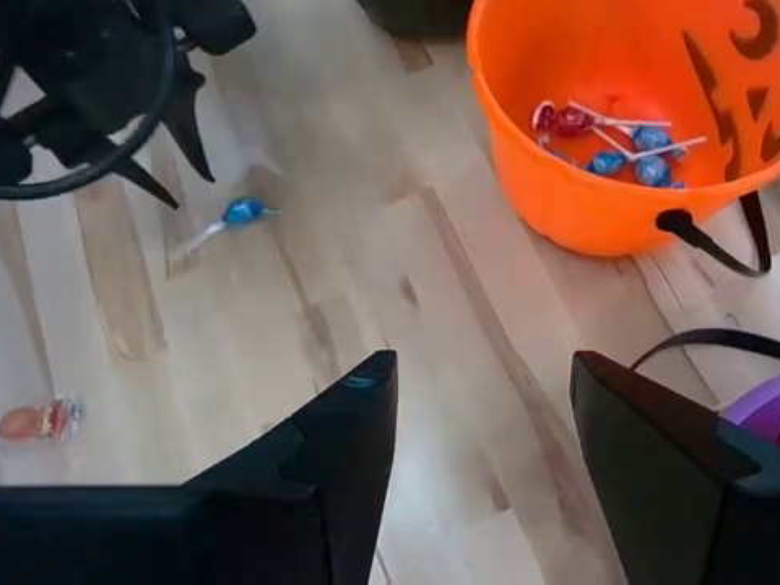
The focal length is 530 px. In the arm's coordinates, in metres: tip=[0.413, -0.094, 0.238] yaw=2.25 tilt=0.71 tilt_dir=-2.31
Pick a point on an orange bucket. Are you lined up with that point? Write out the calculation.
Orange bucket: pixel (662, 130)
Going straight down, the gripper lands at: (512, 443)
Offset right in the picture ~ 0.112 m
Offset up in the picture ~ 0.209 m
Picture right, in the arm's axes = (cos(yaw), sin(yaw)) = (cos(2.25), sin(2.25)) = (-0.628, 0.778)
Picture up, in the arm's axes = (-sin(yaw), cos(yaw)) = (-0.778, -0.628)
Move = offset right * picture right + offset up * picture up = 0.112 * (-0.628, 0.778) + 0.209 * (-0.778, -0.628) = (-0.233, -0.044) m
Goal = tip + move = (0.413, -0.094) + (-0.233, -0.044) = (0.180, -0.138) m
Distance to move = sqrt((-0.233)**2 + (-0.044)**2) = 0.237 m
Lined up (within 0.02 m)? 0.237 >= 0.02, so no
